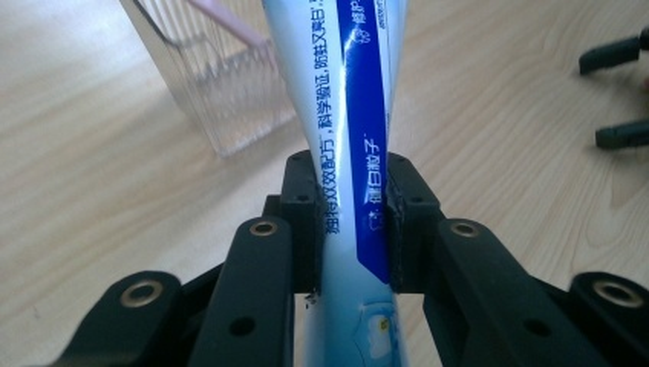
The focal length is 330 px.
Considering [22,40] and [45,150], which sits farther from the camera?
[22,40]

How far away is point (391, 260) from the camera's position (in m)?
0.085

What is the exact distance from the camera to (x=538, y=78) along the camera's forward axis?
0.304 m

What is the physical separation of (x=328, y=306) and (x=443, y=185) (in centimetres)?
18.7

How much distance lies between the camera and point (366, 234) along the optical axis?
85mm

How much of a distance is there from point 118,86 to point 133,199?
0.099m

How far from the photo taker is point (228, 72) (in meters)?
0.172

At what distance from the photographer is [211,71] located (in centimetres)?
16.4

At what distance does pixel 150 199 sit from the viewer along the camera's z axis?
218mm

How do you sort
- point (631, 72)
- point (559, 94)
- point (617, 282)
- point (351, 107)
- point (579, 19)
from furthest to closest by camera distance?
point (579, 19)
point (631, 72)
point (559, 94)
point (351, 107)
point (617, 282)

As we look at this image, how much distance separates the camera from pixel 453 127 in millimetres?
269

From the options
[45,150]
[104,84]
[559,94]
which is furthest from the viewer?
[559,94]

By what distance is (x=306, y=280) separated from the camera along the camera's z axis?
0.084 m

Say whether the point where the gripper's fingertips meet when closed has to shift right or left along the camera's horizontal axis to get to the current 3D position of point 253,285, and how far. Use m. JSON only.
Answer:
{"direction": "left", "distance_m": 0.017}

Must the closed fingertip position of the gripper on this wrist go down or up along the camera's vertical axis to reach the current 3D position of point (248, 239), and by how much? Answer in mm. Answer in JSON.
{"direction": "down", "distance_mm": 17}

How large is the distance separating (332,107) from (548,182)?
0.241 meters

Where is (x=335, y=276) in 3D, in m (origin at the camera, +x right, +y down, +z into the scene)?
(0.003, 0.023, 0.083)

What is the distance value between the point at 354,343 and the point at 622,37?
443 millimetres

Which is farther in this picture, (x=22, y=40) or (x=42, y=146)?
(x=22, y=40)

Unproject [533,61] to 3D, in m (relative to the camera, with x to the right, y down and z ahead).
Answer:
(0.198, -0.116, 0.313)

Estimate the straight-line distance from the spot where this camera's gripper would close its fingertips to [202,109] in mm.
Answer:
113

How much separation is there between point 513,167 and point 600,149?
86 mm

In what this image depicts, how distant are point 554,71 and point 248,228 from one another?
13.84 inches

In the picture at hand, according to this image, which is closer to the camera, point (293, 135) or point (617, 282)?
point (617, 282)

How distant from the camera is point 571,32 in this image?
0.337 m

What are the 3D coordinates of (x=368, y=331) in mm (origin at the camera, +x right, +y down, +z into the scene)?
(10, 35, 78)

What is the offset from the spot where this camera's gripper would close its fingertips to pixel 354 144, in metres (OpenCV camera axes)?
(0.003, -0.006, -0.020)
